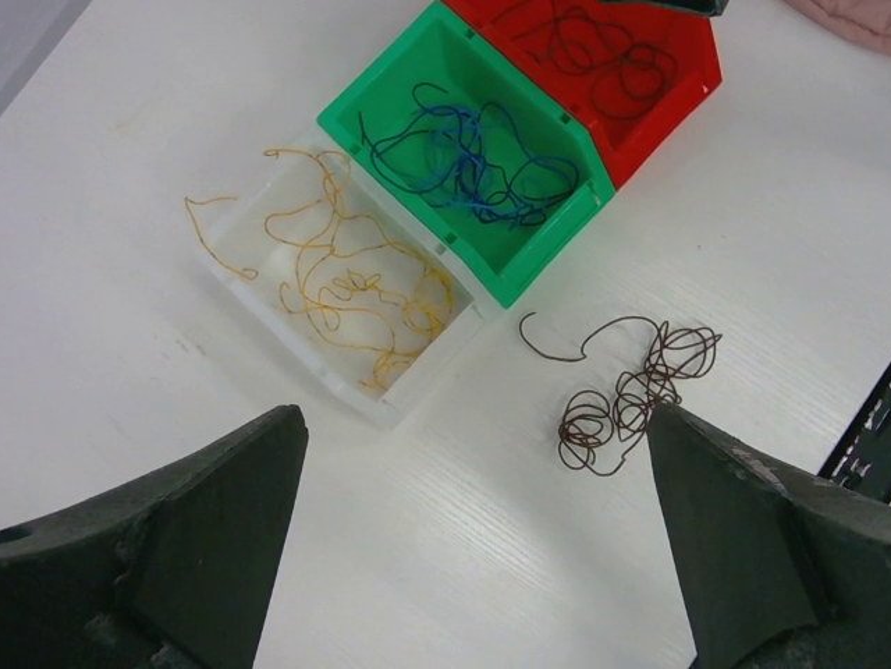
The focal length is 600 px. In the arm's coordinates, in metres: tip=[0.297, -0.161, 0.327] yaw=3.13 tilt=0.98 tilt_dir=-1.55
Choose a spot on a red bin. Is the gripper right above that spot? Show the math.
Red bin: pixel (623, 59)
Going straight down, the gripper lands at: (500, 402)
Gap right in the picture ≈ 0.101 m
Gap up in the picture ≈ 0.274 m
Picture right, in the arm's axes = (cos(yaw), sin(yaw)) = (cos(3.13), sin(3.13)) = (-1.000, 0.012)
Picture up, in the arm's axes = (-sin(yaw), cos(yaw)) = (-0.012, -1.000)
Move = gap right * picture right + gap up * picture up = 0.101 * (-1.000, 0.012) + 0.274 * (-0.012, -1.000) = (-0.104, -0.273) m
New position = tip + move = (0.297, -0.161) + (-0.104, -0.273) = (0.193, -0.434) m
Length of the move = sqrt((-0.104)^2 + (-0.273)^2) = 0.292 m
Lined up (within 0.02 m)? 0.292 >= 0.02, so no
